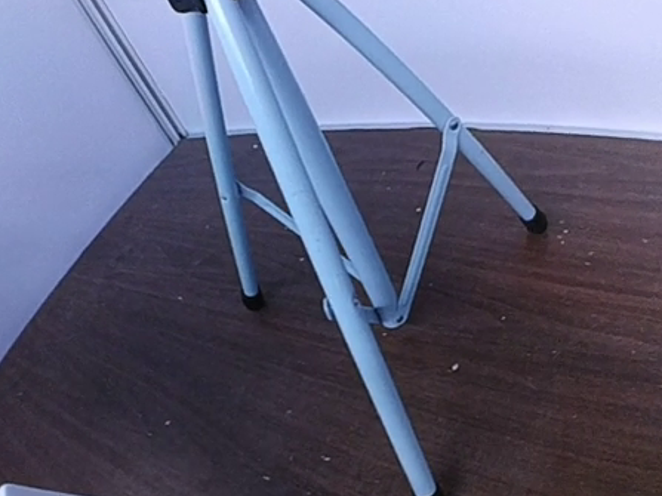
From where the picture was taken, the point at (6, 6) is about 58.5cm away.
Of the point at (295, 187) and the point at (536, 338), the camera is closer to the point at (295, 187).
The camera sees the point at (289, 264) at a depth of 49.6cm.
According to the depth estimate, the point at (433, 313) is 39.0cm from the camera.
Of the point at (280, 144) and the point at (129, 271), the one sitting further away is the point at (129, 271).
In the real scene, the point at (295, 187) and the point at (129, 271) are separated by 46.3cm, point to point.
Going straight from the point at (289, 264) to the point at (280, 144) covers 29.8cm.
